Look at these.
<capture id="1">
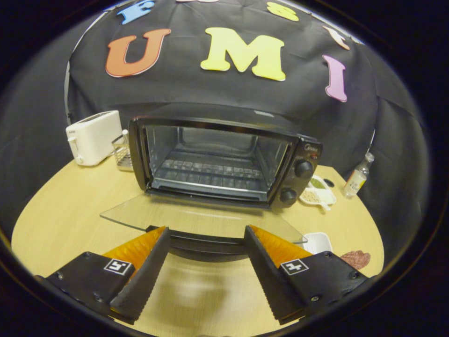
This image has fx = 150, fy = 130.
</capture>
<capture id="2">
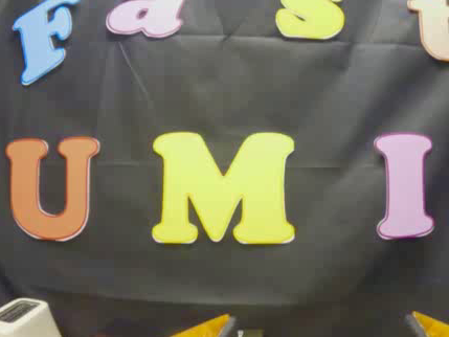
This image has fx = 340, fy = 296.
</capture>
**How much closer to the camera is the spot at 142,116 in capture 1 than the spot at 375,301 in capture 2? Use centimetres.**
52.6 cm

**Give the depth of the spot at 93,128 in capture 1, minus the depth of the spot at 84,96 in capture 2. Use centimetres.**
-55.4 cm

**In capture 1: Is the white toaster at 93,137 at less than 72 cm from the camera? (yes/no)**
Yes

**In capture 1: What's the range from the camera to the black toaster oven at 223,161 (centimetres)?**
41.7 cm

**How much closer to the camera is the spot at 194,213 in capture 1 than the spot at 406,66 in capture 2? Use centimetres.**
47.1 cm

